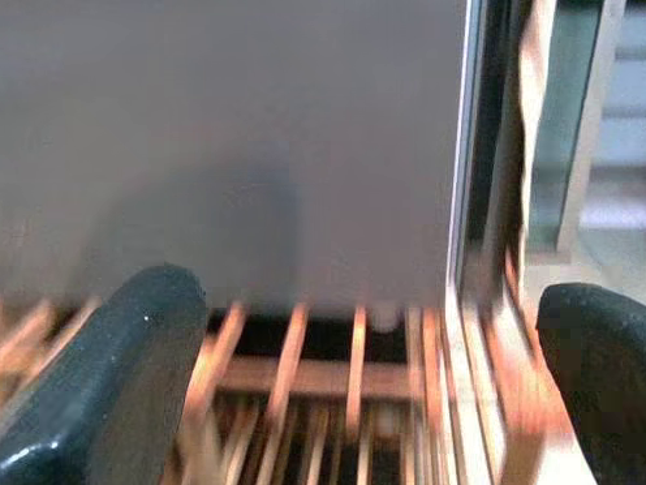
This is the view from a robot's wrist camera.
Could you estimate how far the spot at pixel column 591, row 346 is from the camera?
Its depth is about 3 inches.
Guess how far the spot at pixel column 232, row 7 is from the lens.
The depth is 11 inches.
Measure how far the spot at pixel column 271, row 147 and the spot at pixel column 367, row 89 are from each other.
It's about 3 inches.
